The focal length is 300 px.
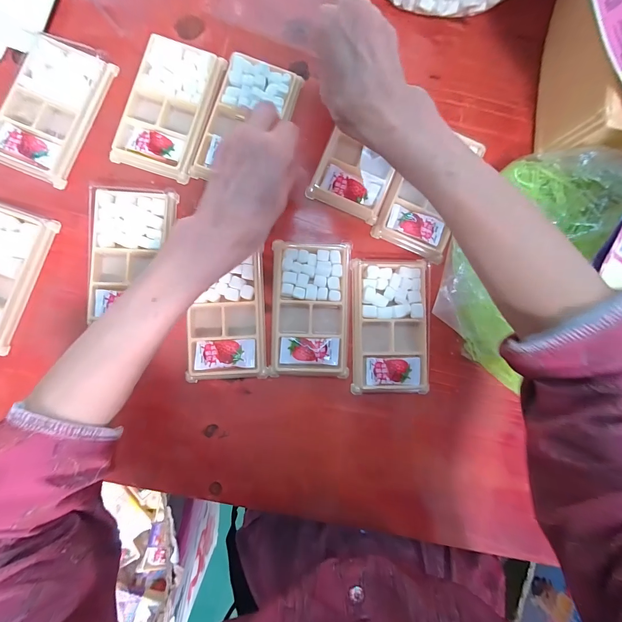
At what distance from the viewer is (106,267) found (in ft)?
0.977

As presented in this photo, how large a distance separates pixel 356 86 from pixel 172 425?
0.331m

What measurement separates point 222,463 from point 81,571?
0.126m

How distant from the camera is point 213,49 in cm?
31.5

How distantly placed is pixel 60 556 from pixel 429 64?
519mm

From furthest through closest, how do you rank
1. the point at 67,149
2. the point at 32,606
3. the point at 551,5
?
the point at 551,5 → the point at 67,149 → the point at 32,606

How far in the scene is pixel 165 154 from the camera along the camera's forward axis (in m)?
0.294

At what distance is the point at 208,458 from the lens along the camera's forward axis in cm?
29.6

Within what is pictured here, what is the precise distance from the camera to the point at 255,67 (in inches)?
12.01

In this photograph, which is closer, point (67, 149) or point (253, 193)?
point (253, 193)

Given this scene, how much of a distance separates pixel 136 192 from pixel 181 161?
54 mm

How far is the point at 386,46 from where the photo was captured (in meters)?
0.211

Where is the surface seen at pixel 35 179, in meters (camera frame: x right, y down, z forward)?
(-0.276, -0.132, 0.300)

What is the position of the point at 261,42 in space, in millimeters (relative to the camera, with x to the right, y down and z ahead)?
(-53, -291, 324)

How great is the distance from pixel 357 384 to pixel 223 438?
0.145m

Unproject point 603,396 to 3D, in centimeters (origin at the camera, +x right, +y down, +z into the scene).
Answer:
(15.2, 4.4, 15.5)

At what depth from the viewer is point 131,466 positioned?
11.28 inches

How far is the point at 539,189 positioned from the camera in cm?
30.6

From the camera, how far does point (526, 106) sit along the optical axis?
33.1 centimetres

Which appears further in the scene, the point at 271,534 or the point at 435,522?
the point at 271,534

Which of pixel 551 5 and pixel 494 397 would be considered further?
pixel 551 5

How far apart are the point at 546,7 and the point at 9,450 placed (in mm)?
628

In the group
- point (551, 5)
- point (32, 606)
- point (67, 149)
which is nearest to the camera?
point (32, 606)
